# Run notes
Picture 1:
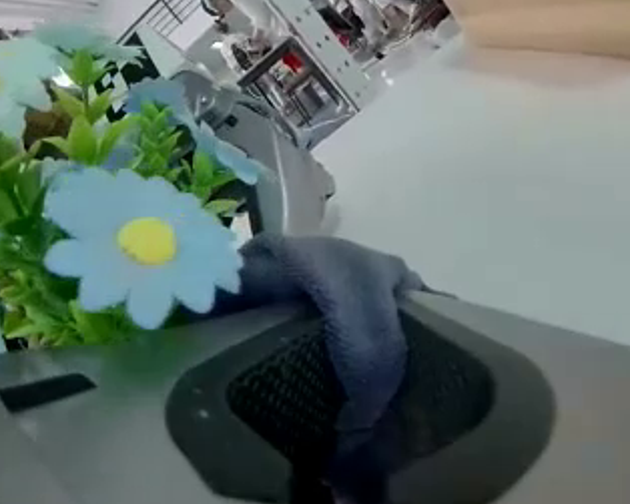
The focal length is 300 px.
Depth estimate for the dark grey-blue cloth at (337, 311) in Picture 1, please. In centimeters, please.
9.4 cm.
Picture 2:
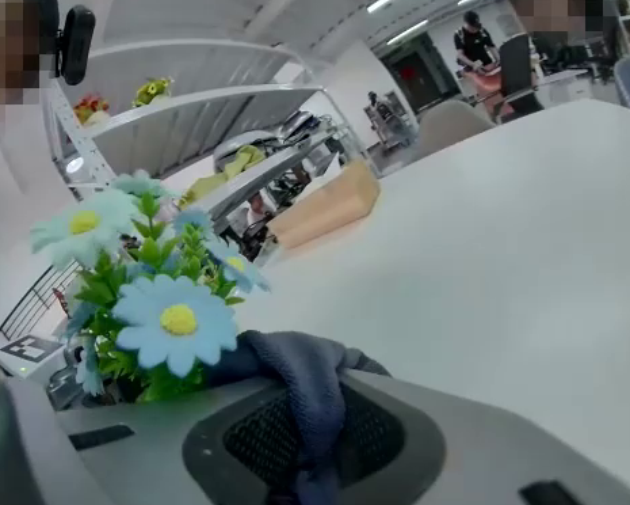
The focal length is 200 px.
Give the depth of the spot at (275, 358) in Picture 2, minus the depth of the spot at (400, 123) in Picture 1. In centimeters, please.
-20.2 cm.
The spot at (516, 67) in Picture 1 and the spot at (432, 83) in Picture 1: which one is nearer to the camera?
The spot at (516, 67) in Picture 1.
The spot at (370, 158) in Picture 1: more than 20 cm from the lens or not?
Yep.
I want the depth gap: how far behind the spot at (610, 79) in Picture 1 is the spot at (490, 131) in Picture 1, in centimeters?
6.7 cm.
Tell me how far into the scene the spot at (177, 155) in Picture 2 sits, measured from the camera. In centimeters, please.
104.8 cm.
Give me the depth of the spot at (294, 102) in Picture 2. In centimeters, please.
162.2 cm.
